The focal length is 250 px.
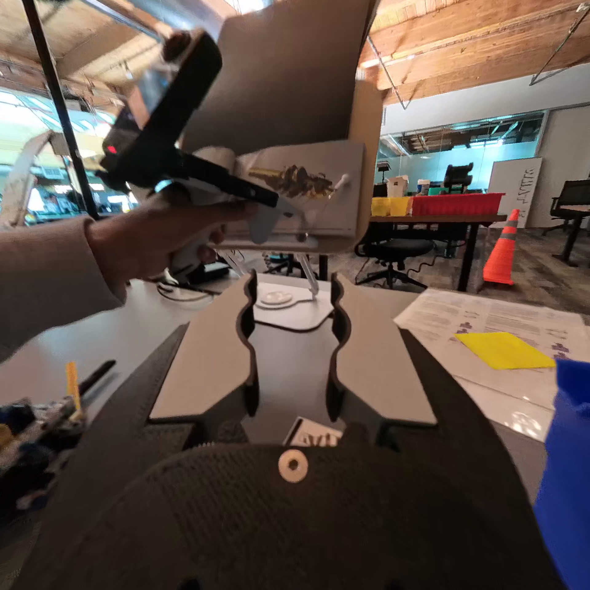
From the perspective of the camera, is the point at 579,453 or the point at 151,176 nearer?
the point at 579,453

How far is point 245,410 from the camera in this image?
73 millimetres

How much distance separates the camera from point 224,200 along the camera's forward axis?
0.235 metres

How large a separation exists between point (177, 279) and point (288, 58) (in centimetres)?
49.3

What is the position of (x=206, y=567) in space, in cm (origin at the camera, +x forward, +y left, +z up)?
(3.8, 1.4, -4.2)

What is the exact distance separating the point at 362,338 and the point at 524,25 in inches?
276.31

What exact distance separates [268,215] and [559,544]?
0.304 m

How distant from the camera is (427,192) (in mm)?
1846

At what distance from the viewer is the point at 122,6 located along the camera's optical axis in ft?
10.889

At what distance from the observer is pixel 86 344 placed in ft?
1.196

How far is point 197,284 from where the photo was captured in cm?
61.4

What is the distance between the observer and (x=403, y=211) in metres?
1.435

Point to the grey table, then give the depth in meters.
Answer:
[134, 332], 0.392 meters

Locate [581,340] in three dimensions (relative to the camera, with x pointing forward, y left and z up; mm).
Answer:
(319, -369, -59)

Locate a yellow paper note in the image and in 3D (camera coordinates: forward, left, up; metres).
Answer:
[504, 349], at (0.310, -0.262, -0.068)

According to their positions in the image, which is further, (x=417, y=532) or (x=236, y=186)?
(x=236, y=186)

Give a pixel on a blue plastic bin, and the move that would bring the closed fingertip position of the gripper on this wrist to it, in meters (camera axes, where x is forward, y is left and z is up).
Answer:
[571, 447], offset (-0.037, -0.129, -0.085)

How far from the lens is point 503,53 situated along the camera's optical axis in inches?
175.07

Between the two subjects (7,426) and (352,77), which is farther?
(352,77)

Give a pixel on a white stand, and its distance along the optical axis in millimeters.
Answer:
[287, 311], 434 millimeters

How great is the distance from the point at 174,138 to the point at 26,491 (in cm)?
26.6
